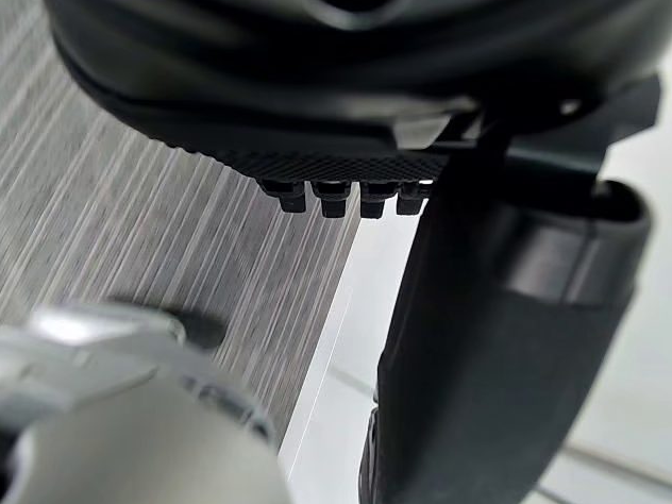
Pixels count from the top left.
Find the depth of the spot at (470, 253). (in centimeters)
That's 4.5 cm.
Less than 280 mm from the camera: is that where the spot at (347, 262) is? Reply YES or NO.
NO.
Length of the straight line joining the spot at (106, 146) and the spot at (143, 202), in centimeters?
Roughly 10.4 cm.
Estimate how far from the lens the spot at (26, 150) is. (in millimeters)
I'd estimate 508 mm.
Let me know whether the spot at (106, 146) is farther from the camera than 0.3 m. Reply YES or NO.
YES.
